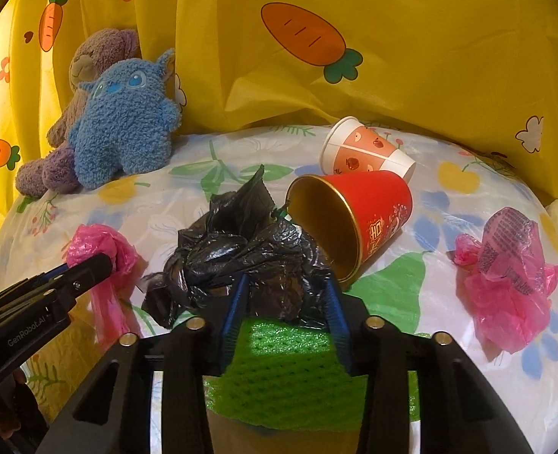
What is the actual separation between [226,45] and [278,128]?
144 mm

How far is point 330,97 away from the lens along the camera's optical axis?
1.027ft

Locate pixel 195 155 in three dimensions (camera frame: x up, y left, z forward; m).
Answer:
(0.098, 0.115, 0.297)

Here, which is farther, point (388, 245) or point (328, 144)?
point (328, 144)

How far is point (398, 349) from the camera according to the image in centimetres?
6.2

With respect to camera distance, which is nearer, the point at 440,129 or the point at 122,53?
the point at 440,129

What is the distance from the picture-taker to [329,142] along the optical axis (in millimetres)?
209

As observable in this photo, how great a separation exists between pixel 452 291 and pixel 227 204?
180 millimetres

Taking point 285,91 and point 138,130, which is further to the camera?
point 285,91

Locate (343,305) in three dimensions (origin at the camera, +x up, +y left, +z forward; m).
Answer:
(-0.032, -0.026, 0.090)

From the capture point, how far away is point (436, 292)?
14.4 centimetres

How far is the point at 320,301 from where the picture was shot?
110 millimetres

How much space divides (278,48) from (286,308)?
33.7 cm

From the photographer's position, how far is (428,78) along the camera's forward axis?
20.7 cm

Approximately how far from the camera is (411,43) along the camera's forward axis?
18.6 cm

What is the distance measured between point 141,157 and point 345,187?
0.891 ft

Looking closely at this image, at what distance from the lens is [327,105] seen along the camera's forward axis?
0.33m
